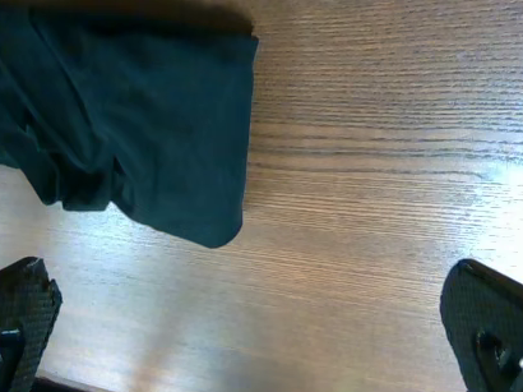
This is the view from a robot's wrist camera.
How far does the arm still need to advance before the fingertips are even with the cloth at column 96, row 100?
Roughly 0.124 meters ahead of the tips.
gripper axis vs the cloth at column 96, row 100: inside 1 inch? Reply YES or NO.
NO
